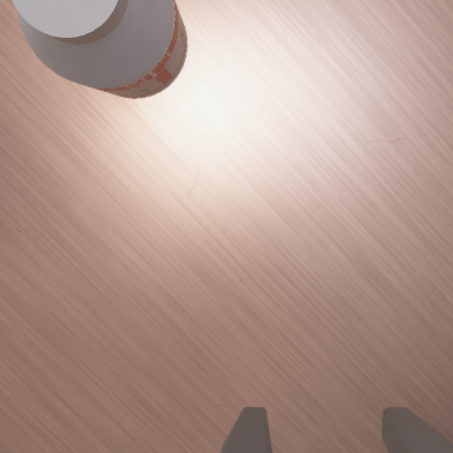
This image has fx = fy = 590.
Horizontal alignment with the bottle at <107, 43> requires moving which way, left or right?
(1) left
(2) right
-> (1)
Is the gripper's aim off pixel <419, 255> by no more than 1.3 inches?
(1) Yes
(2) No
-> (2)
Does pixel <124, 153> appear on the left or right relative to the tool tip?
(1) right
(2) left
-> (2)
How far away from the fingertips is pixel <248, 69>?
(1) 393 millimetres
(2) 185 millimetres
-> (2)
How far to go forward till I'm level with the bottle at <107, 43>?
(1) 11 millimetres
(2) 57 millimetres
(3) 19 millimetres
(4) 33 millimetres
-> (2)
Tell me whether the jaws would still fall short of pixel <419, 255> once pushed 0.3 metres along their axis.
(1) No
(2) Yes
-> (1)
